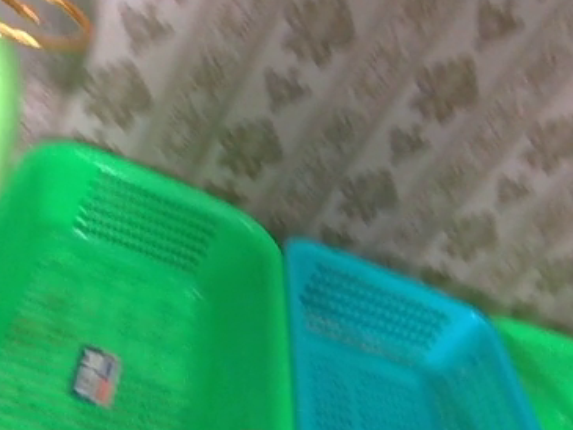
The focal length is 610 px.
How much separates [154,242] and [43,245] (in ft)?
0.369

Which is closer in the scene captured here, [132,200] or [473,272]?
[132,200]

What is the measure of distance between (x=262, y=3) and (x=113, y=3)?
128mm

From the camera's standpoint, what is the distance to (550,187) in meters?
0.694

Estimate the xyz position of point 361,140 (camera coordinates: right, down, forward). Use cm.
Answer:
(7.4, -7.4, 63.0)

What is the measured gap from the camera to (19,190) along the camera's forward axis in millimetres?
493

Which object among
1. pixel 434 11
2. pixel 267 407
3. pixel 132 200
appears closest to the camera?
pixel 267 407

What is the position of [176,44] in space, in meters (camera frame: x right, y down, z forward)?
(-0.099, -0.152, 0.546)

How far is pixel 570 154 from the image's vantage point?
2.203 ft

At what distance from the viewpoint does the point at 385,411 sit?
25.86 inches

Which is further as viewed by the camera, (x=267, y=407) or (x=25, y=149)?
(x=25, y=149)

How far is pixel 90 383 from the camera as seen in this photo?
1.601 feet

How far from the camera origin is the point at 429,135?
25.06 inches

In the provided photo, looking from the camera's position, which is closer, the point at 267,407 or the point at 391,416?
the point at 267,407

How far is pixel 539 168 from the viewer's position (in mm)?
678

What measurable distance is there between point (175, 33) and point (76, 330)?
27.8 centimetres

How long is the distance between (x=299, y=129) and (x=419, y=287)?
0.221 meters

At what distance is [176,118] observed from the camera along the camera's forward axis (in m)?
0.589

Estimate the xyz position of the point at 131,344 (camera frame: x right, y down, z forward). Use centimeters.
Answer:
(-14.3, 11.9, 54.6)

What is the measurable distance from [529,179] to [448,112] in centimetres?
13.5

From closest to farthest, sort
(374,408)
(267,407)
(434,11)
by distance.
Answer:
(267,407) < (434,11) < (374,408)

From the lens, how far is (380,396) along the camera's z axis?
67.1cm

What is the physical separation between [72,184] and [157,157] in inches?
3.47
